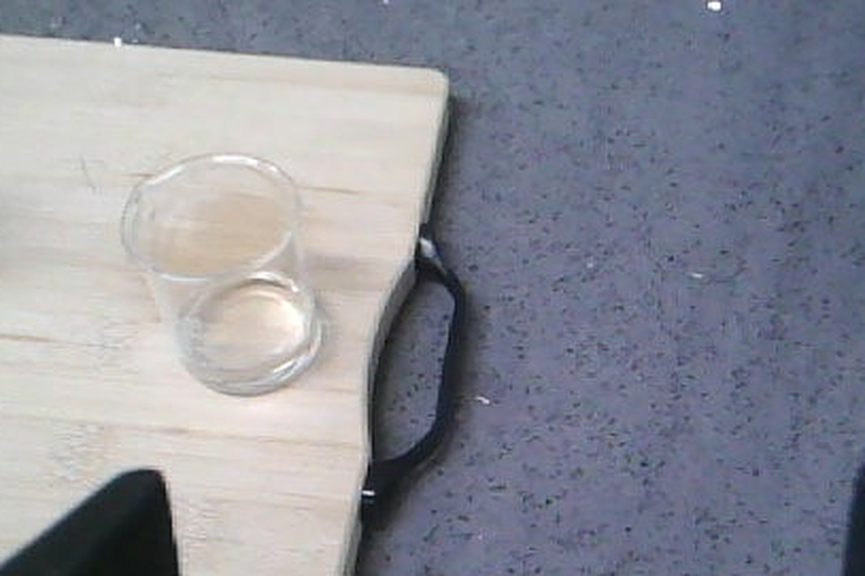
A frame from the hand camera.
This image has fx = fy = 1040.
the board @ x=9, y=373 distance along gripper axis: 19.6 centimetres
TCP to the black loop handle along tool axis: 17.0 centimetres
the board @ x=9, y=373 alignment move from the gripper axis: 15.7 centimetres left, 8.0 centimetres down
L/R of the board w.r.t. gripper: Left
